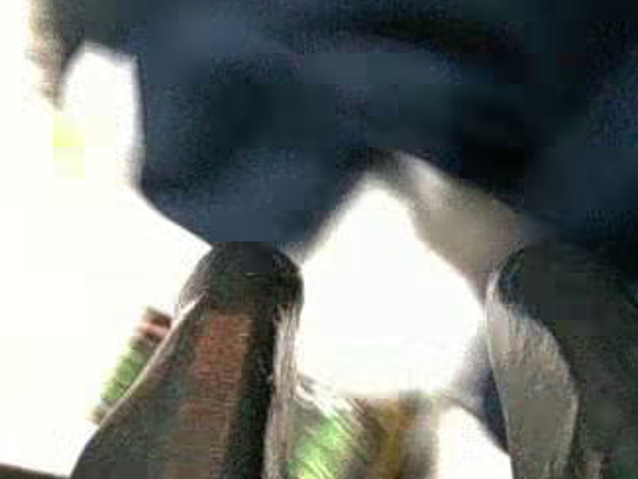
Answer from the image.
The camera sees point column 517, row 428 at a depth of 8.7 cm.
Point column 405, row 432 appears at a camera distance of 74.3 cm.
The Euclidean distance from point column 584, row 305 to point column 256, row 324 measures 3.2 cm.
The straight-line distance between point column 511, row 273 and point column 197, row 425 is 4.1 cm.
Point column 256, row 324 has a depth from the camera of 7.4 cm.
